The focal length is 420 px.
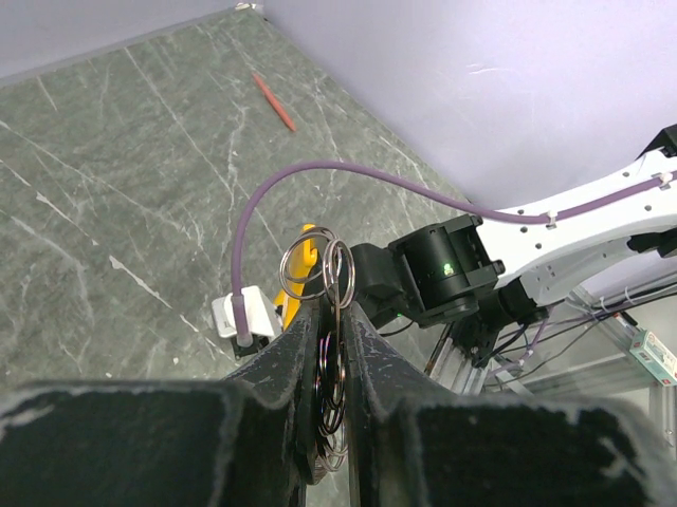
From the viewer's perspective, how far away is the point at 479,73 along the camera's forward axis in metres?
0.777

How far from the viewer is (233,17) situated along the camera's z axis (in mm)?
838

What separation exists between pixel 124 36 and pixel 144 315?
0.483 m

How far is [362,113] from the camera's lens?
0.879 meters

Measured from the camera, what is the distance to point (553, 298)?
58.6cm

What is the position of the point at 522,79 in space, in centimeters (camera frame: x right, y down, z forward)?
(33.6, -32.2, 74.8)

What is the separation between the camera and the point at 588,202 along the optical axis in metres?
0.352

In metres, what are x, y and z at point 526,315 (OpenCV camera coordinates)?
(0.292, 0.092, 0.640)

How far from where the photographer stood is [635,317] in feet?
3.315

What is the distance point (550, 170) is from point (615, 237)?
0.519 m

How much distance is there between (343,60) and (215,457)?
38.42 inches

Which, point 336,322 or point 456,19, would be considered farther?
point 456,19

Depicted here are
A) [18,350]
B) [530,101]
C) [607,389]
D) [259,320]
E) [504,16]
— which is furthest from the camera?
[607,389]

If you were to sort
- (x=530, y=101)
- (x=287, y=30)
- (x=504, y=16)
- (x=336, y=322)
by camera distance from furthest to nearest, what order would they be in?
(x=287, y=30) → (x=530, y=101) → (x=504, y=16) → (x=336, y=322)

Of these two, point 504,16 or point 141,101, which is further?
point 504,16

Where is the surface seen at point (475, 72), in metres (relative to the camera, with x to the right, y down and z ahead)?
(0.261, -0.349, 0.779)

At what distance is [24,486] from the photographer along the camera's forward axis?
0.030 metres

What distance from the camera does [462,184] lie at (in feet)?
3.084

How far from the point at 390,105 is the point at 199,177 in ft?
1.591

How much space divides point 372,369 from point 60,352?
0.473 metres

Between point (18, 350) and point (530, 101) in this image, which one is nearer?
point (18, 350)

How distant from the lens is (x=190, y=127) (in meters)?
0.657

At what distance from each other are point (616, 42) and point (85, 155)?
814 millimetres
